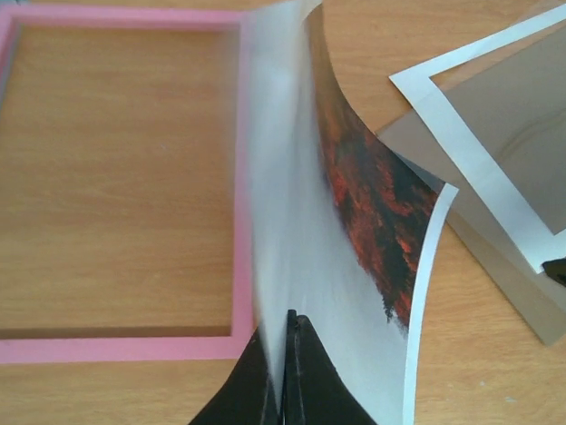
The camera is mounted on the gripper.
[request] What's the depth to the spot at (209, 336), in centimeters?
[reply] 35.9
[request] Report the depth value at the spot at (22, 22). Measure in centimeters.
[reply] 47.3
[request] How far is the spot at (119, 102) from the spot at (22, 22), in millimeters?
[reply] 188
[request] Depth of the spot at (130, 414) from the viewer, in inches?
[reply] 13.1
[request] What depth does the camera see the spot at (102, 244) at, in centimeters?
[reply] 38.3
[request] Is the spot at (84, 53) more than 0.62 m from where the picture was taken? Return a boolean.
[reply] False
